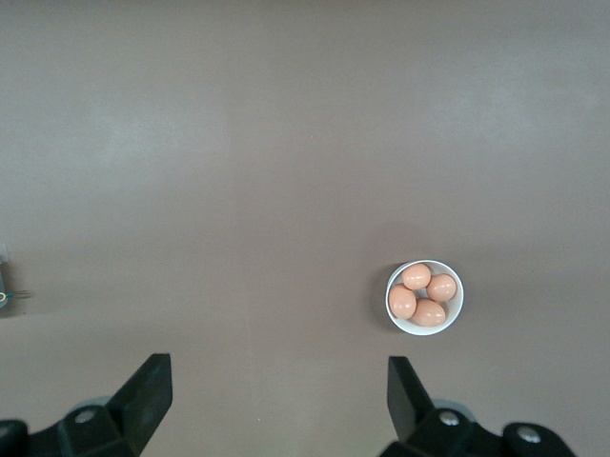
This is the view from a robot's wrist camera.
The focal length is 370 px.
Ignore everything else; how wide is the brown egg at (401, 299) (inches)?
1.6 inches

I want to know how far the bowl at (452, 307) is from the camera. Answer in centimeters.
57.2 centimeters

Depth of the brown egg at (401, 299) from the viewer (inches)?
22.0 inches

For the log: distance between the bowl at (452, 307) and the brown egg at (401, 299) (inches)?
3.4 inches

